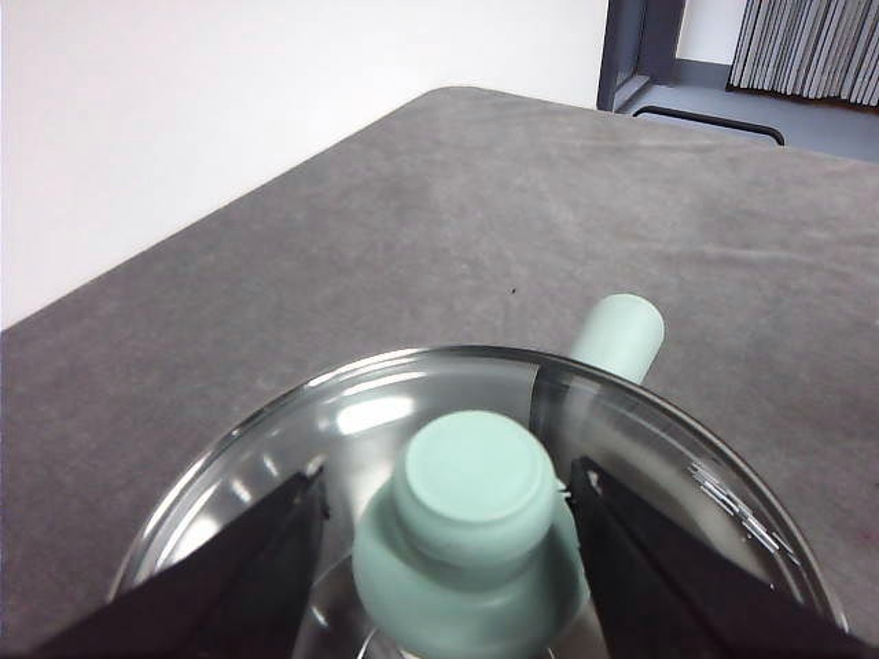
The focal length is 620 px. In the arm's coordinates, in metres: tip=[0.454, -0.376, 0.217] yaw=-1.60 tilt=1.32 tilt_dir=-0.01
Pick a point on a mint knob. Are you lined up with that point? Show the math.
Mint knob: pixel (473, 488)
Spot straight below the gripper: (454, 480)
Error right in the picture ≈ 0.004 m
Error up in the picture ≈ -0.010 m
Picture right, in the arm's axes = (cos(yaw), sin(yaw)) = (cos(-1.60), sin(-1.60)) = (-0.029, -1.000)
Picture up, in the arm's axes = (-sin(yaw), cos(yaw)) = (1.000, -0.029)
Move = error right · picture right + error up · picture up = 0.004 · (-0.029, -1.000) + (-0.010) · (1.000, -0.029) = (-0.010, -0.004) m
Goal = tip + move = (0.454, -0.376) + (-0.010, -0.004) = (0.444, -0.380) m
Distance to move = √((-0.010)² + (-0.004)²) = 0.011 m
Lined up (within 0.02 m)? 0.011 < 0.02, so yes
